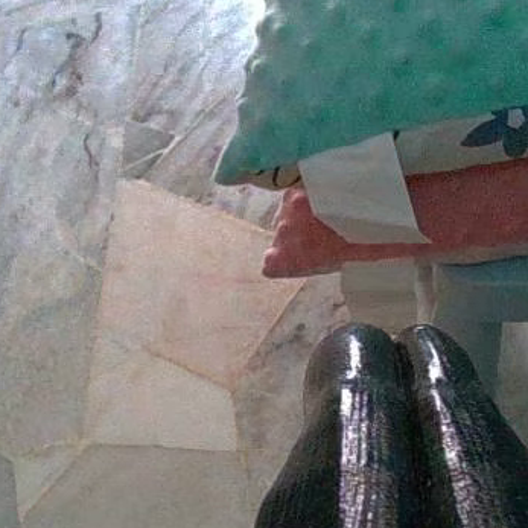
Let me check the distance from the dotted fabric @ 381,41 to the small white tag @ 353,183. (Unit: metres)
They're about 0.063 m apart.

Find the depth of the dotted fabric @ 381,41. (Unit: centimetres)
The camera is 27.2 cm from the dotted fabric @ 381,41.

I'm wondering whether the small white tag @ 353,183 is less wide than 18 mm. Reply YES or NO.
NO

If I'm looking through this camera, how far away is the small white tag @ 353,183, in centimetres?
That's 28.9 cm.

